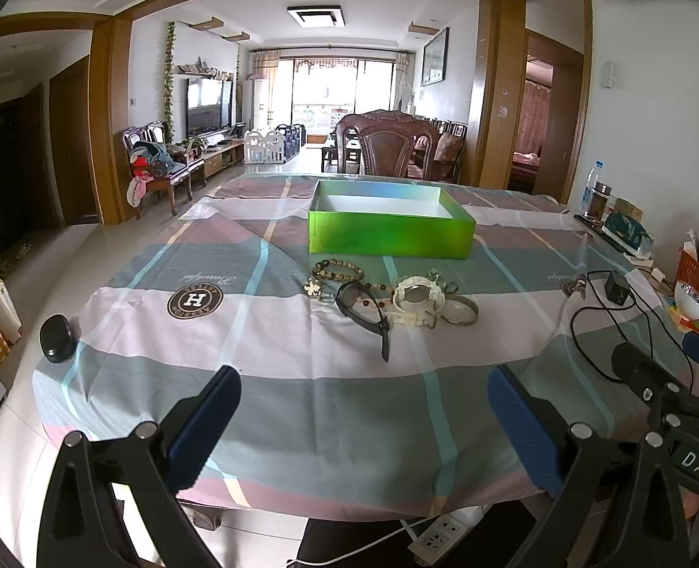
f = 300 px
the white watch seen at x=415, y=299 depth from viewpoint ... 0.390 metres
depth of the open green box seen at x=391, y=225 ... 0.465 metres
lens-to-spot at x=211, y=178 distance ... 3.901 metres
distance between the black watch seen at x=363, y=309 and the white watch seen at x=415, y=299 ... 0.072 metres
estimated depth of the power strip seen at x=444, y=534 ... 0.315 metres
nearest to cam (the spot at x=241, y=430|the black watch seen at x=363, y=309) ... the spot at x=241, y=430
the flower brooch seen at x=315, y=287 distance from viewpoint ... 0.394 metres
